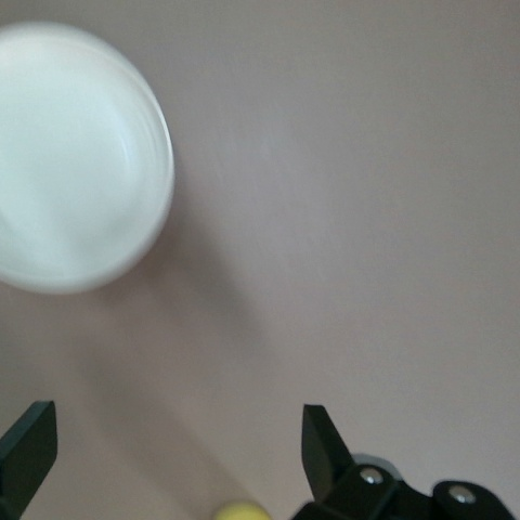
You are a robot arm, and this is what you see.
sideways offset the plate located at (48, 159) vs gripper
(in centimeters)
About 12.3 cm left, I think.

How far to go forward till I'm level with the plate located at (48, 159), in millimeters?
Estimated 203 mm.

